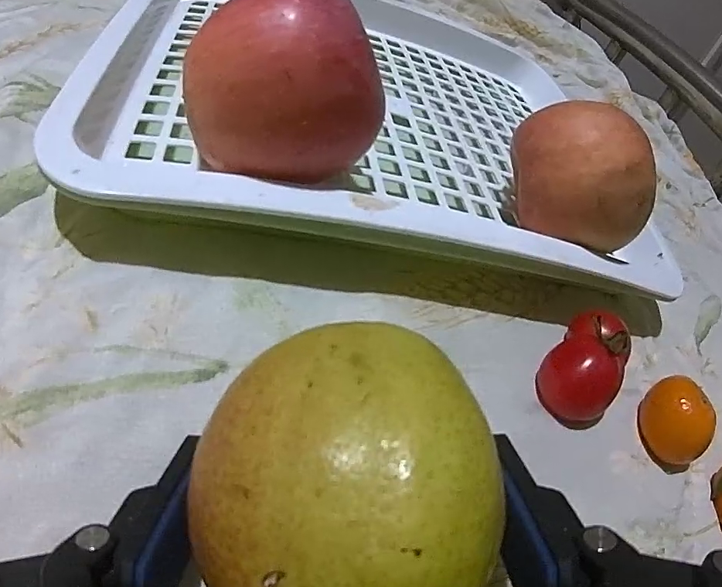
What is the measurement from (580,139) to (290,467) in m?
0.176

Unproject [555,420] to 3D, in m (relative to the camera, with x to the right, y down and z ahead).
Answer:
(0.075, 0.048, 0.168)

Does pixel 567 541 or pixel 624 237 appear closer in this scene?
pixel 567 541

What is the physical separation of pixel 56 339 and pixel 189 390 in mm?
43

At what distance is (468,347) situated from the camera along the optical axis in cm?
17.3

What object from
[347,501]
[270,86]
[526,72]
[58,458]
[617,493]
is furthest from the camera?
[526,72]

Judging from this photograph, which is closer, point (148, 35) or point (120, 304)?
point (120, 304)

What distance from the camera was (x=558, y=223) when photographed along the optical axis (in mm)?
191

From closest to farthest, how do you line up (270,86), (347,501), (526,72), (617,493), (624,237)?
(347,501), (270,86), (617,493), (624,237), (526,72)

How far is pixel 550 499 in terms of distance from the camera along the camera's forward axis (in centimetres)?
8.8

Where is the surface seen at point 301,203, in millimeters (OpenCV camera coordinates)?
(-18, -28, 143)

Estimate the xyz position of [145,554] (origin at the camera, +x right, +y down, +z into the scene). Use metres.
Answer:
(-0.038, 0.046, 0.068)

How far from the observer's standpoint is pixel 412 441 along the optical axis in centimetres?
7.5

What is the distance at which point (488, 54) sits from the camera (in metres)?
0.347

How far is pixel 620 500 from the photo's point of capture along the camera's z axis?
155 mm

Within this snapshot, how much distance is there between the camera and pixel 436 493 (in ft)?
0.234

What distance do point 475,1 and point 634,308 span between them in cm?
47.6

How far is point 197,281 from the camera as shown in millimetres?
147

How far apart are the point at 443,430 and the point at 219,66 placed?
0.116 meters

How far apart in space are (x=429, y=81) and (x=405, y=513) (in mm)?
292

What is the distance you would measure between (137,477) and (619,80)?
2.067 feet

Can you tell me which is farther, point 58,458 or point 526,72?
point 526,72

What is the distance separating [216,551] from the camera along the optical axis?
7.1 centimetres
